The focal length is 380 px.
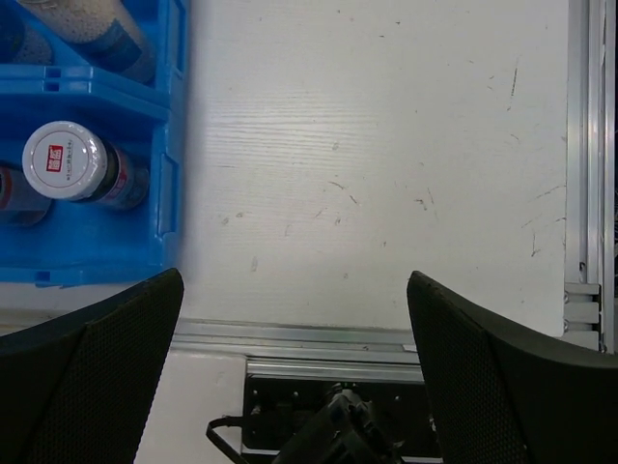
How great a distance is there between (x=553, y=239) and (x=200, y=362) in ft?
1.222

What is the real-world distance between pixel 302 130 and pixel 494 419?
0.340 meters

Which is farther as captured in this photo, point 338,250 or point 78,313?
point 338,250

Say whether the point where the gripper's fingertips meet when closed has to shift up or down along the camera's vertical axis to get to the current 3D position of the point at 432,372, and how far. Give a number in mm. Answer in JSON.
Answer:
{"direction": "down", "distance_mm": 26}

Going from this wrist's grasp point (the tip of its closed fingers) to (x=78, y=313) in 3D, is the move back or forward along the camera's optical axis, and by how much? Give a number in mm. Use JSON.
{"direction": "back", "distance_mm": 50}

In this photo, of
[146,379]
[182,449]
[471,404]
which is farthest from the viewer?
[182,449]

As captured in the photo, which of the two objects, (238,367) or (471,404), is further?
(238,367)

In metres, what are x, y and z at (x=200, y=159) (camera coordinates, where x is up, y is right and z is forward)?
(0.080, -0.111, 0.384)

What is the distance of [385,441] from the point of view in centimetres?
25.0

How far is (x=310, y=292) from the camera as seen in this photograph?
378 millimetres

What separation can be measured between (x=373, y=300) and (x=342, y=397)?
0.128 m

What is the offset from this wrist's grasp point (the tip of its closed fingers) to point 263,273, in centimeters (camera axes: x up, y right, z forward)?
(-1.9, -4.0, 23.0)

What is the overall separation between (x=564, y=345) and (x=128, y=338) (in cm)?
11.0

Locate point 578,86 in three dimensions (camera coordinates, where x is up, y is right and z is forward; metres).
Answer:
(0.155, 0.276, 0.382)

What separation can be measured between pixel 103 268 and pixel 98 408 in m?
0.215

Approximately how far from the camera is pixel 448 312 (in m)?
0.104

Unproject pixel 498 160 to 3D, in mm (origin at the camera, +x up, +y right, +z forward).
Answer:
(77, 190, 377)

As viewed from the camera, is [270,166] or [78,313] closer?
[78,313]

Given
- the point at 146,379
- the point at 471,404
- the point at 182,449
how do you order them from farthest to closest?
the point at 182,449 → the point at 146,379 → the point at 471,404

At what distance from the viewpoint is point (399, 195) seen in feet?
1.241

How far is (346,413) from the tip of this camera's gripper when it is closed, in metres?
0.143

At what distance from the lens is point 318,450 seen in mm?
243

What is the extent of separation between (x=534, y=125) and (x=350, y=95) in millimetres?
188

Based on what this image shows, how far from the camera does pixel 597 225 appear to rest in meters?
0.381

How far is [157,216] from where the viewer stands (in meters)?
0.324

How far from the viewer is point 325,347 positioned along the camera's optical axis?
376 millimetres

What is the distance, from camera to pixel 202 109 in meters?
0.385
